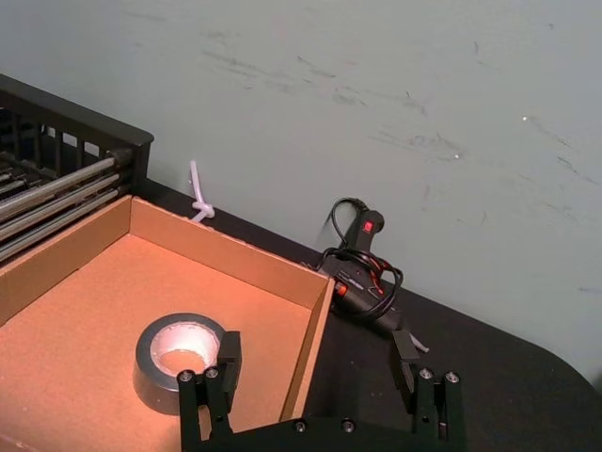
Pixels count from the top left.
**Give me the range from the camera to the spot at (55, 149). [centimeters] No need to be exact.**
36 cm

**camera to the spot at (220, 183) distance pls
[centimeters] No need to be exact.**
43 cm

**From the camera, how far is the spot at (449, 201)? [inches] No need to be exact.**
14 in

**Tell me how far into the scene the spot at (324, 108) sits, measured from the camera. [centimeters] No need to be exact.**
36 cm

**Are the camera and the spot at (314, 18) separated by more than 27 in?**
no

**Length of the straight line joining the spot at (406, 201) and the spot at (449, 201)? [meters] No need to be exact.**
0.04 m

